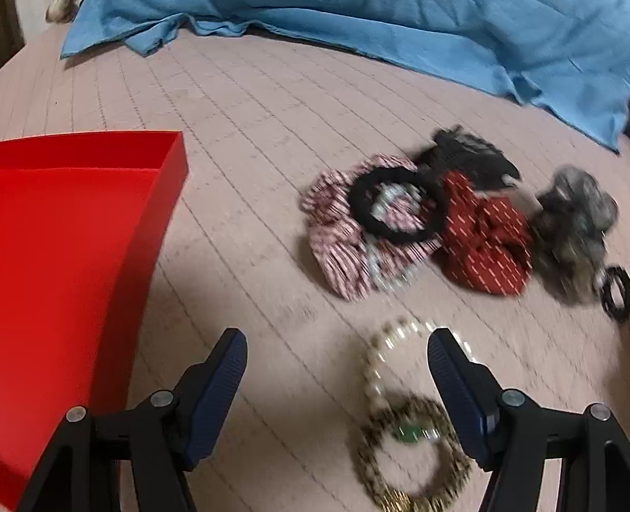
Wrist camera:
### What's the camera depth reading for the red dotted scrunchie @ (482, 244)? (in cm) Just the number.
18

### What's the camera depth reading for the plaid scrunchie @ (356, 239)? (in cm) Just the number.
16

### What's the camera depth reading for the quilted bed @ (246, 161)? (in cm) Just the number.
22

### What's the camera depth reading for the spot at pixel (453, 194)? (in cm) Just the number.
19

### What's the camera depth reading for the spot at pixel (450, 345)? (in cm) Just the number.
9

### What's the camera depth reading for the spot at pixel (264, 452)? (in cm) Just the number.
13

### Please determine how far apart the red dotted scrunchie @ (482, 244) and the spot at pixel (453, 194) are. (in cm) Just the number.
4

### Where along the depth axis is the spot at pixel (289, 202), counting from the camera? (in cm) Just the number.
21

